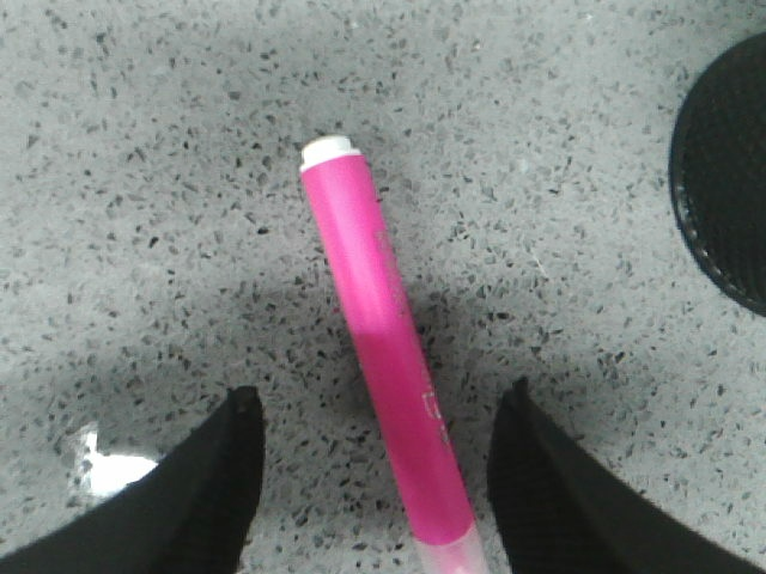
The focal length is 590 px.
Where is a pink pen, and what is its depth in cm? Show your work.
Location: (390, 359)
Opposite edges: (361, 369), (422, 350)
Span in pixels = √((422 - 361)² + (369 - 350)²) = 64 px
Actual span ≈ 1.5 cm
Depth = focal length × actual span / span in pixels = 590 × 1.5 / 64 = 13.8 cm
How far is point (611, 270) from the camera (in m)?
0.16
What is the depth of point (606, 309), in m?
0.16
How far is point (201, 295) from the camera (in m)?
0.14
